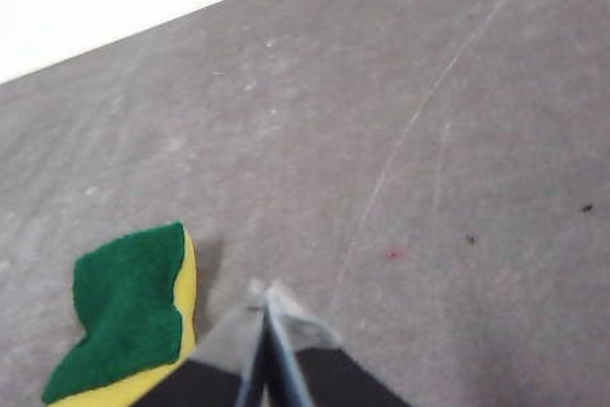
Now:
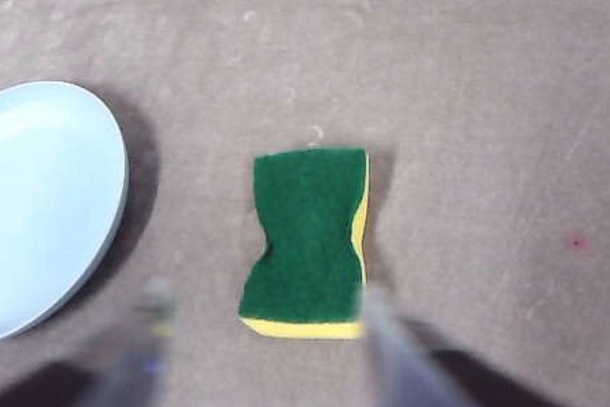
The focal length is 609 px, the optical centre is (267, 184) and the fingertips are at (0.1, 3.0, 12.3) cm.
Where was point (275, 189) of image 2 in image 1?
[92, 276]
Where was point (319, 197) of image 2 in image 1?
[135, 267]
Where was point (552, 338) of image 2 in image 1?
[389, 337]
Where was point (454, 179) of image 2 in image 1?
[277, 244]
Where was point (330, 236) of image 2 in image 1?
[147, 297]
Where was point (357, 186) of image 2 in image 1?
[176, 251]
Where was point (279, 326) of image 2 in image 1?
[87, 396]
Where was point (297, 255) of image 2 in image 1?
[111, 322]
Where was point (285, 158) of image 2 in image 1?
[103, 249]
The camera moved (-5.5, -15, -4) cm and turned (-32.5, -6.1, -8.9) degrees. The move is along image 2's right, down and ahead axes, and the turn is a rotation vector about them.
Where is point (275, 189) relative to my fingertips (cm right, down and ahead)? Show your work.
In image 1: (92, 276)
Lens distortion: small
Without the rotation = (92, 276) rotated by (32.5, 6.1, 8.9) degrees = (165, -109)
Shift in y = -109 - 189 = -298 px
Pixels from centre = -109 - 184 = -293 px
Depth = (focal length × move down - pixels from centre × move ahead) / shift = (609 × (-15) - (-293) × (-4)) / (-298) = (-9135 - 1172) / (-298) = -10307 / (-298) = 34.6 cm
Right of the camera = (x - centre x) × depth / focal length = (275 - 267) × 34.6 / 609 = 0.5 cm
Down from the camera = (y - centre y) × depth / focal length = (189 - 184) × 34.6 / 609 = 0.3 cm
From the fingertips = (right, down, depth) - fingertips = (0.5, 0.3, 34.6) - (0.1, 3.0, 12.3) = (0.4, -2.7, 22.3) cm
Would the fingertips close on that exact spot? no
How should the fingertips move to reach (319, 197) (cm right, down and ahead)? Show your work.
In image 1: (135, 267)
Lens distortion: small
Without the rotation = (135, 267) rotated by (32.5, 6.1, 8.9) degrees = (210, -113)
Shift in y = -113 - 197 = -310 px
Pixels from centre = -113 - 184 = -297 px
Depth = (focal length × move down - pixels from centre × move ahead) / shift = (609 × (-15) - (-297) × (-4)) / (-310) = (-9135 - 1188) / (-310) = -10323 / (-310) = 33.3 cm
Right of the camera = (x - centre x) × depth / focal length = (319 - 267) × 33.3 / 609 = 2.8 cm
Down from the camera = (y - centre y) × depth / focal length = (197 - 184) × 33.3 / 609 = 0.7 cm
From the fingertips = (right, down, depth) - fingertips = (2.8, 0.7, 33.3) - (0.1, 3.0, 12.3) = (2.7, -2.3, 21.0) cm
Would the fingertips close on that exact spot? no
